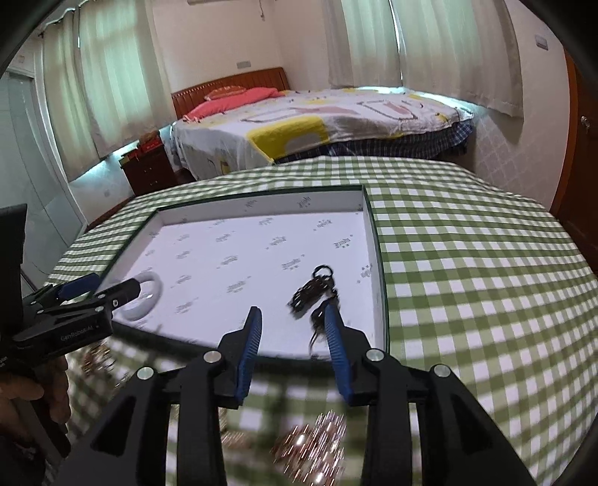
Question: So how far away from us is point column 346, row 140 in this picture? In metres, please. Round it. Leave out the unit.
Answer: 0.58

Question: camera to point column 207, row 181 distance pls
In metres, please. Round it. Leave out the unit.
Answer: 0.47

Question: Which has the larger distance to the camera, point column 444, row 117 or point column 402, row 252?
Answer: point column 444, row 117

Question: Estimate the real-world distance between point column 104, row 177 and point column 444, row 117. In metres, please. Round it. Leave out the unit.
Answer: 2.91

Question: the depth at point column 104, row 177? In metres, please. Round it. Leave out the unit.
Answer: 1.71

Question: Estimate depth: point column 429, row 354. In metres, please. Round it. Leave out the unit.
Answer: 0.14

Question: From this vantage point, how far off is point column 239, row 265? In metres, please. Round it. Leave out the unit.
Answer: 0.24

